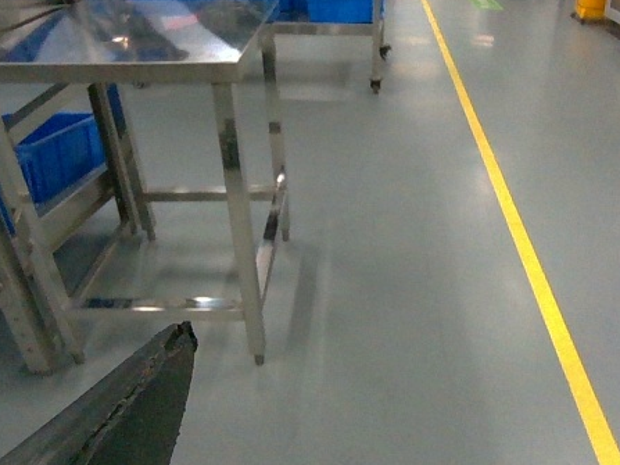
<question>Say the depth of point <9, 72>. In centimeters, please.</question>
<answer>About 105.5 cm</answer>
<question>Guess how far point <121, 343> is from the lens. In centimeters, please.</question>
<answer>About 155.6 cm</answer>
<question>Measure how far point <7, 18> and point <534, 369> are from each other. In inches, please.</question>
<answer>About 58.7 in</answer>
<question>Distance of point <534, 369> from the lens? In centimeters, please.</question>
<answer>About 137.6 cm</answer>
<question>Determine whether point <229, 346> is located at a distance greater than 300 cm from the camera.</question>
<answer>Nope</answer>
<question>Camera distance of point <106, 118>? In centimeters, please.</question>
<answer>About 172.8 cm</answer>
